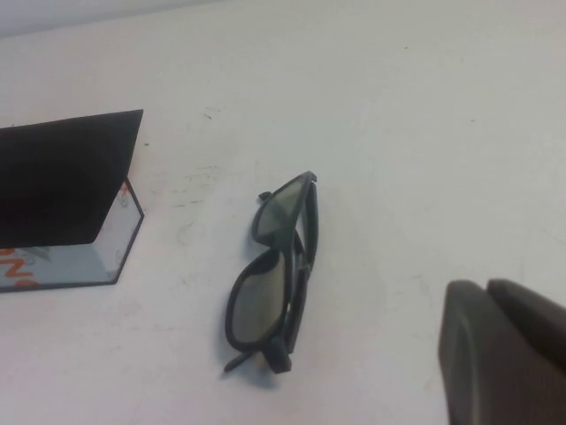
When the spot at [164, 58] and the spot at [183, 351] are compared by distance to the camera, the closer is the spot at [183, 351].
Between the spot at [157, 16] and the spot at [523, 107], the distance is 54 cm.
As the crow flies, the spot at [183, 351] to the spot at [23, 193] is 17 cm.
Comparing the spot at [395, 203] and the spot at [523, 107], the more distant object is the spot at [523, 107].
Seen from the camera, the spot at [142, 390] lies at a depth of 29 cm.
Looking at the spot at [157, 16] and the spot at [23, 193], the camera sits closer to the spot at [23, 193].
